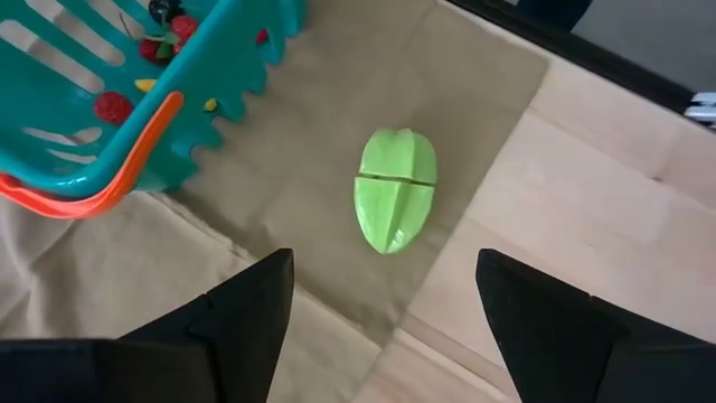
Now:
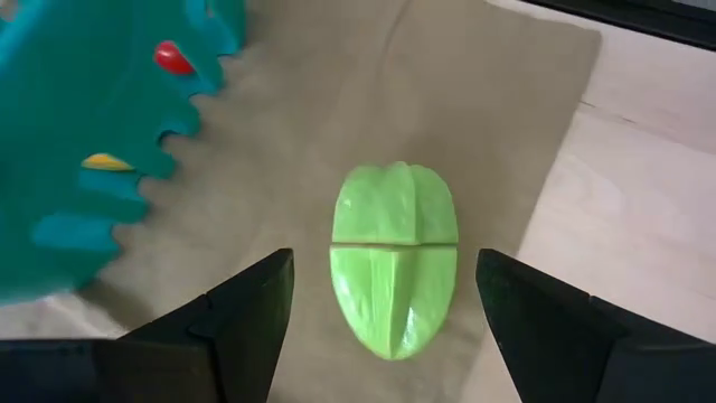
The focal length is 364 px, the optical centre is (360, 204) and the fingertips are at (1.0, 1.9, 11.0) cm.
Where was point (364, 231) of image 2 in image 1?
[379, 169]
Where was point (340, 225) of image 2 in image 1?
[366, 163]
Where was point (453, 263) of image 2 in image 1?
[430, 197]
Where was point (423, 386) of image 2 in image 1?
[401, 273]
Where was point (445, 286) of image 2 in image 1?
[424, 210]
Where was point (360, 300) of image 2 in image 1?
[370, 212]
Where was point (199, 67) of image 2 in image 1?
[275, 44]
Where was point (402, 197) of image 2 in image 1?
[405, 151]
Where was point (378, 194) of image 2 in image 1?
[390, 147]
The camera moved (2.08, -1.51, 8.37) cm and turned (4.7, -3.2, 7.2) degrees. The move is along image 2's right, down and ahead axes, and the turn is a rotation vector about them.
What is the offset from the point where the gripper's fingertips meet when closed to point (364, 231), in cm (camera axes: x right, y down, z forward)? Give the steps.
In image 1: (379, 169)
Lens distortion: small
Without the rotation = (379, 169) rotated by (-4.7, 3.2, -7.2) degrees = (397, 195)
Parallax in y = 195 - 231 = -36 px
Pixels from centre = 195 - 204 = -9 px
Depth = (focal length * move down - pixels from centre * move ahead) / parallax = (364 * (-1.51) - (-9) * 8.37) / (-36) = (-549.64 - (-75.33)) / (-36) = -474.31 / (-36) = 13.2 cm
Right of the camera = (x - centre x) * depth / focal length = (364 - 360) * 13.2 / 364 = 0.1 cm
Down from the camera = (y - centre y) * depth / focal length = (231 - 204) * 13.2 / 364 = 1.0 cm
From the fingertips = (right, down, depth) - fingertips = (0.1, 1.0, 13.2) - (1.0, 1.9, 11.0) = (-0.9, -0.9, 2.2) cm
Between the fingers? no
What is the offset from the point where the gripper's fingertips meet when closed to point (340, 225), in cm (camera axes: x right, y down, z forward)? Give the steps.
In image 1: (366, 163)
Lens distortion: small
Without the rotation = (366, 163) rotated by (-4.7, 3.2, -7.2) degrees = (383, 191)
Parallax in x = 383 - 340 = 43 px
Pixels from centre = 383 - 360 = 23 px
Depth = (focal length * move right - pixels from centre * move ahead) / parallax = (364 * 2.08 - 23 * 8.37) / 43 = (757.12 - 192.51) / 43 = 564.61 / 43 = 13.1 cm
Right of the camera = (x - centre x) * depth / focal length = (340 - 360) * 13.1 / 364 = -0.7 cm
Down from the camera = (y - centre y) * depth / focal length = (225 - 204) * 13.1 / 364 = 0.8 cm
From the fingertips = (right, down, depth) - fingertips = (-0.7, 0.8, 13.1) - (1.0, 1.9, 11.0) = (-1.7, -1.1, 2.1) cm
Between the fingers? no
